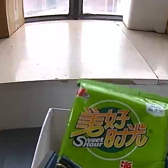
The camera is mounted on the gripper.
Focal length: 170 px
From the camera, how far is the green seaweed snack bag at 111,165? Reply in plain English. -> Close to 9 cm.
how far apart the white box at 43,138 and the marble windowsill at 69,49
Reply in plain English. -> Estimated: 28 cm.
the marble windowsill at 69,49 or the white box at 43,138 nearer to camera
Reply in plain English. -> The white box is closer.
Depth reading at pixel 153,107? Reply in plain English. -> Somewhere near 11 cm.
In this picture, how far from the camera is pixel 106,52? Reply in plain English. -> 43 cm.
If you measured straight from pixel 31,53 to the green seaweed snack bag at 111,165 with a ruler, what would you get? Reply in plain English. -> roughly 39 cm
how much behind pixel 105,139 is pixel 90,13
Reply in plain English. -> It's 69 cm deeper.
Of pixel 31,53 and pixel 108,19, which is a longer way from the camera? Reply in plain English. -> I'd go with pixel 108,19.
